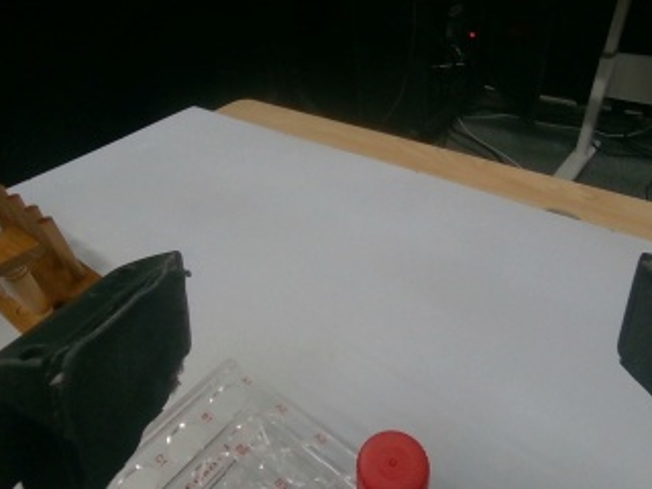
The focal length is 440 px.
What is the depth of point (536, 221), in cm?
41.1
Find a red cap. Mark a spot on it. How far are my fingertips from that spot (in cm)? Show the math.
Where the fingertips would meet: at (392, 269), depth ≈ 11.2 cm
Red cap: at (392, 463), depth ≈ 12.5 cm
Forward = object depth − fingertip depth = 12.5 − 11.2 = 1.3 cm
Right of the fingertips ≈ 0.1 cm
Down from the fingertips ≈ 5.6 cm
Total distance = √(forward² + right² + down²) = √(1.3² + 0.1² + 5.6²) = 5.7 cm
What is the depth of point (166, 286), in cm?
7.7
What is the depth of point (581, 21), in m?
1.811
